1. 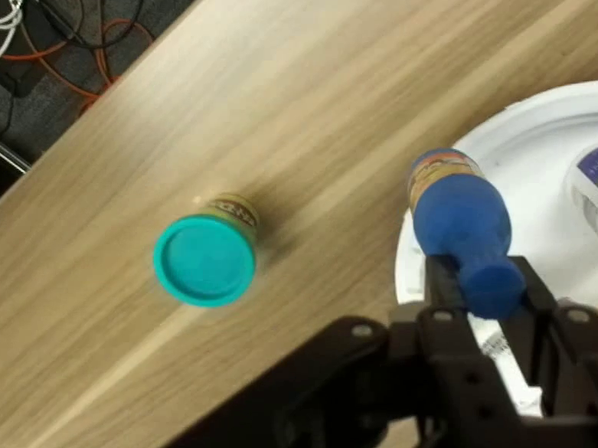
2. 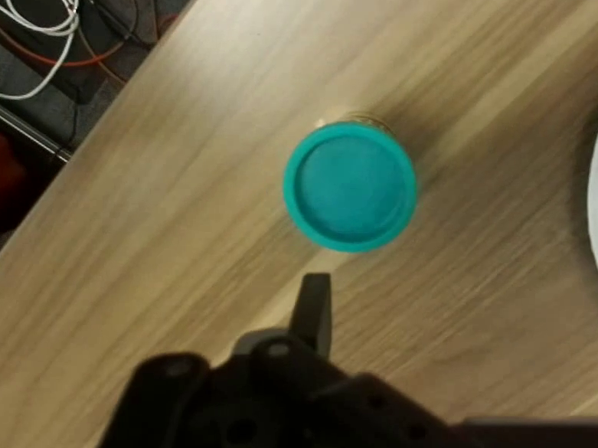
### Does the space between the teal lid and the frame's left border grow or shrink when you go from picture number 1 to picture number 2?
grow

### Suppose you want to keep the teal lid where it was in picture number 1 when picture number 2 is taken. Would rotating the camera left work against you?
yes

